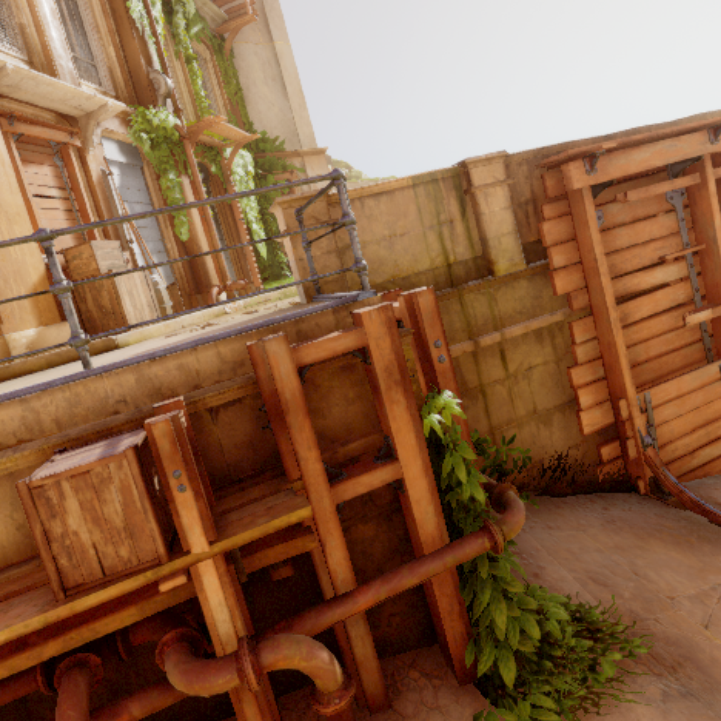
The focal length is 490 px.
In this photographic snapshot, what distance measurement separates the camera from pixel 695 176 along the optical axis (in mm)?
6429

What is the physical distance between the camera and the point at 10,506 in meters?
3.17

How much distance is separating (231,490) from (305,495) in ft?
1.65

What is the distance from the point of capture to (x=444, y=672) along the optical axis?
401 cm

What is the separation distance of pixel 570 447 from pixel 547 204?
325 centimetres

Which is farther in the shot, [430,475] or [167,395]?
[430,475]

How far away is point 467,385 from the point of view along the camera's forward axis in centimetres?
618

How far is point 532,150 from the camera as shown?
6142mm

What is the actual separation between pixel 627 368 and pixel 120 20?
40.6 ft

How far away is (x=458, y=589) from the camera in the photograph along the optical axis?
3913mm

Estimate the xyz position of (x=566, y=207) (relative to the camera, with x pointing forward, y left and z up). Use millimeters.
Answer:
(6175, -2661, 2000)

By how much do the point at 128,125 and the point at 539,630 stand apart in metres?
11.4

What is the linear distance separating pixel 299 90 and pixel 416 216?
14.1 metres

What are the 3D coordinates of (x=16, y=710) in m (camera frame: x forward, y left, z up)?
(3.33, 2.15, -2.16)

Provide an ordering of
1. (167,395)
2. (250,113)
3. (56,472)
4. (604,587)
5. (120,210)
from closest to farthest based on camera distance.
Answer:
(56,472), (167,395), (604,587), (120,210), (250,113)

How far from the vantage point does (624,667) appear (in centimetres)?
410

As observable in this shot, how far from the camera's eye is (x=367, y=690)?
3696mm

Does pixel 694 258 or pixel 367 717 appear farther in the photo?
pixel 694 258

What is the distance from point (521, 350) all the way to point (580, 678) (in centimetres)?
353

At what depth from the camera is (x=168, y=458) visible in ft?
8.91

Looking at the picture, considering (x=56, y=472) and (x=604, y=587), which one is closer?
(x=56, y=472)

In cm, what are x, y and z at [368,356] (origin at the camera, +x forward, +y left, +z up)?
(351, -6, 4)

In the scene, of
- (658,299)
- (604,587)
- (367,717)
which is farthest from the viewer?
(658,299)
